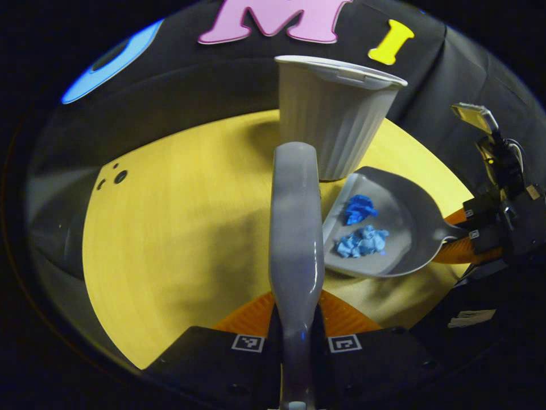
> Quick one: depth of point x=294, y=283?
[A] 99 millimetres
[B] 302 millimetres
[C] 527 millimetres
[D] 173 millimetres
[A] 99 millimetres
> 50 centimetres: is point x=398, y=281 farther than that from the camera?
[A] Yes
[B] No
[B] No
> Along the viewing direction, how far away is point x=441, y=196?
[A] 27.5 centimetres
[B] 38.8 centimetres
[A] 27.5 centimetres
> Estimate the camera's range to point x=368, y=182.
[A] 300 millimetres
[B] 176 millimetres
[A] 300 millimetres
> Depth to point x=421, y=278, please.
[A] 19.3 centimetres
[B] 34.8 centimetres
[A] 19.3 centimetres
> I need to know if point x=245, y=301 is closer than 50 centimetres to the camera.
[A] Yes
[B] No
[A] Yes
